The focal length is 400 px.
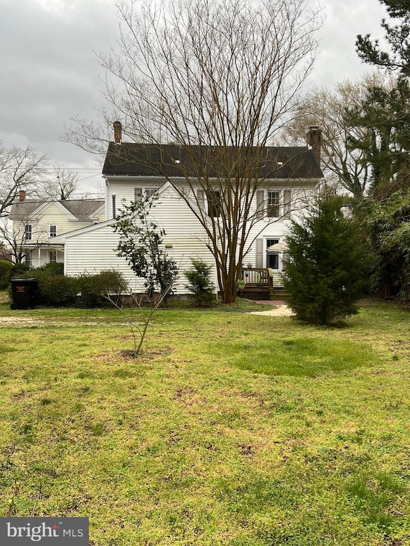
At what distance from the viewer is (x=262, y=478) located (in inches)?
112

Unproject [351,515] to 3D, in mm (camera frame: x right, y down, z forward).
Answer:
(892, 1480, 2414)

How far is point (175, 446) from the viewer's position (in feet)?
11.1

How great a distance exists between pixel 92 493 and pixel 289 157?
2002cm

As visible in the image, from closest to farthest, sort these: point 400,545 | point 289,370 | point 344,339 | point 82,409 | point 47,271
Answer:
point 400,545 → point 82,409 → point 289,370 → point 344,339 → point 47,271

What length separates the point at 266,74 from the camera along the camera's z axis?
14.5 m

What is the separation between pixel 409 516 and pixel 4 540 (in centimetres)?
241

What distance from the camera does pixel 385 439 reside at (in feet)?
11.3

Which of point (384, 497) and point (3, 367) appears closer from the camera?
point (384, 497)

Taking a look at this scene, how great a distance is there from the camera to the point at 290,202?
55.6 ft

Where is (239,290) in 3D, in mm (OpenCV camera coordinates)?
(1737, 877, 20078)

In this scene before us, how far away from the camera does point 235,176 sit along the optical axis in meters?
15.8

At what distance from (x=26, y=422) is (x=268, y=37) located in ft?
49.0

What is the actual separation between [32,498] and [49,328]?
752 cm

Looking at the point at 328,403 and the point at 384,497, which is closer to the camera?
the point at 384,497

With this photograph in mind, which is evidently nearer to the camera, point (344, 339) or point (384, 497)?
point (384, 497)

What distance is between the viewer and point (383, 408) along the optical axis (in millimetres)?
4176

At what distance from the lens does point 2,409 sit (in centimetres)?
409

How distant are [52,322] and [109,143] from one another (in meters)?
8.35

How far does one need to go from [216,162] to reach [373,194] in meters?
11.1

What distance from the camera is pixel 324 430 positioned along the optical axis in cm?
365

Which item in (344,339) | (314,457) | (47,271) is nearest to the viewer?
(314,457)

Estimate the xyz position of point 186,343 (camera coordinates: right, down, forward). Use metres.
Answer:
(-0.35, 1.36, 7.65)
